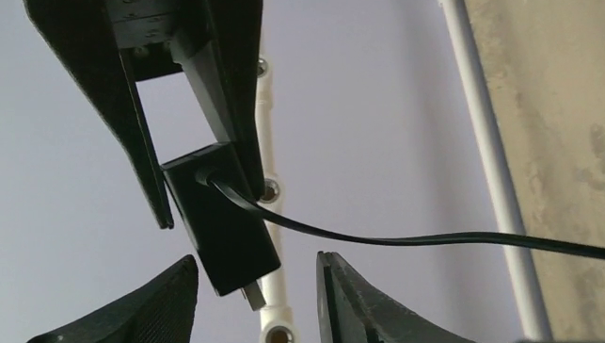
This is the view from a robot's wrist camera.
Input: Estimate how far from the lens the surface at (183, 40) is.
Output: 6.3 inches
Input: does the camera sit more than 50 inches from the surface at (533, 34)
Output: no
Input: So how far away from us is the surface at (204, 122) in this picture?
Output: 29.0 inches
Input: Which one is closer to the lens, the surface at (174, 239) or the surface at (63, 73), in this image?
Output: the surface at (174, 239)
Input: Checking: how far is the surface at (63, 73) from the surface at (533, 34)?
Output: 30.7 inches
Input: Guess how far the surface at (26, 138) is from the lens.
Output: 27.4 inches
